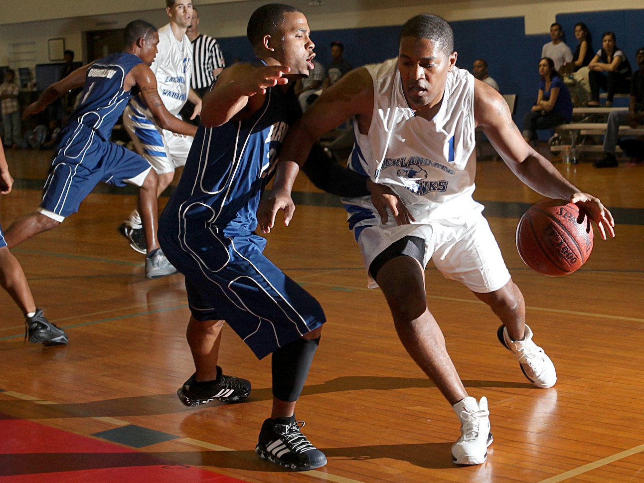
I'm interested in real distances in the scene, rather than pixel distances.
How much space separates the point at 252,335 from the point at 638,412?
139 cm

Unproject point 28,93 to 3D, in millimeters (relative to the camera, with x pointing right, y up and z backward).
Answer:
(-6461, 3244, -20147)

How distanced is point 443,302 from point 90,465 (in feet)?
8.73

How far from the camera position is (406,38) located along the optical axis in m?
2.93

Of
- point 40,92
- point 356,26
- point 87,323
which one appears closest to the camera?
point 87,323

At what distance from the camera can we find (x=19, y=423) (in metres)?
3.28

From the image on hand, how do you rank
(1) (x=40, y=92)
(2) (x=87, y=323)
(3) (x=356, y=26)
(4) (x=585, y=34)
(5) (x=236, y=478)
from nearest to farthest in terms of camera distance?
(5) (x=236, y=478), (2) (x=87, y=323), (4) (x=585, y=34), (3) (x=356, y=26), (1) (x=40, y=92)

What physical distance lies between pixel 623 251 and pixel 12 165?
39.0ft

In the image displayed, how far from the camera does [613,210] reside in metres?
8.05

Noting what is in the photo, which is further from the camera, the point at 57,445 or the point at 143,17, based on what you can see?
the point at 143,17

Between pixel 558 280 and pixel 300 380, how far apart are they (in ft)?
9.97

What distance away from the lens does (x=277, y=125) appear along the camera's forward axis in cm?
293

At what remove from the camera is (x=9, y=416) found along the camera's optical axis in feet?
11.0

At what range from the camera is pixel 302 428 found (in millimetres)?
3170

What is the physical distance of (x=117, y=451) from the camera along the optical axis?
9.78 feet

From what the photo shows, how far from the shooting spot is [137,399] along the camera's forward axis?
3.55 m

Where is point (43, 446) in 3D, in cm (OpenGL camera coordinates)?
(-93, -68, -304)

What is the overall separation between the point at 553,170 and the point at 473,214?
352mm

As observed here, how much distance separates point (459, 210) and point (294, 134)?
0.70 metres

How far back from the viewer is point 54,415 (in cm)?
337

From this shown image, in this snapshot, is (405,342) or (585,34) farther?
(585,34)

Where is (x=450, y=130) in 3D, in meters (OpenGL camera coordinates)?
(0.44, 0.38, -3.12)

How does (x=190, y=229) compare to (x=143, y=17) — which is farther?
(x=143, y=17)
